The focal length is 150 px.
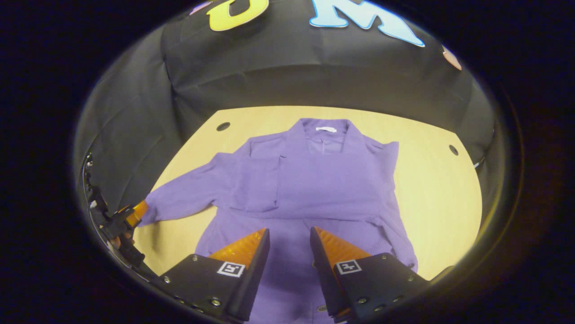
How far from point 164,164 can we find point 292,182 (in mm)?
1053

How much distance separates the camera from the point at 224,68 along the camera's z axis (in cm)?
41.8

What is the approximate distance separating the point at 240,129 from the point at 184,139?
70.0 cm

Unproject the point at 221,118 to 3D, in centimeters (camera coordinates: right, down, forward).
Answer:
(-28.9, -23.0, 54.5)

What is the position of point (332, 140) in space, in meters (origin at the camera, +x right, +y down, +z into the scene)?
(0.111, -0.071, 0.345)

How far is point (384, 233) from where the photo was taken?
170 millimetres

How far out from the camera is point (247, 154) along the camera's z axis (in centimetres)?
34.4

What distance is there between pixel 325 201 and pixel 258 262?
167mm

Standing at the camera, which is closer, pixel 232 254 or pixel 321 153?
pixel 232 254

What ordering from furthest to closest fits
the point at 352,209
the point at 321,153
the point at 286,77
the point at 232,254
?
the point at 286,77
the point at 321,153
the point at 352,209
the point at 232,254

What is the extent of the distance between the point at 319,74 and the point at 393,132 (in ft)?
1.015

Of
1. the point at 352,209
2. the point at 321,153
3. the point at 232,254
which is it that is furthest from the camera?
the point at 321,153

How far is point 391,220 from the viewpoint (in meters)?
0.174

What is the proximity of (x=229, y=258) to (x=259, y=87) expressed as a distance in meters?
0.569

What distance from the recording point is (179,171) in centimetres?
36.3

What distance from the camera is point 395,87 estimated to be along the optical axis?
304 mm

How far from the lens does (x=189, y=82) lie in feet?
1.577

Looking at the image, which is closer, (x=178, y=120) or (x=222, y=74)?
(x=222, y=74)

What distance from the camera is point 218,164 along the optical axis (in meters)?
0.338

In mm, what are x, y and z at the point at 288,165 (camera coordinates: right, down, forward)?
(1, 0, 299)

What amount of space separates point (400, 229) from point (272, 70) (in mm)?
589

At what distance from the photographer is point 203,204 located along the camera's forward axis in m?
0.259
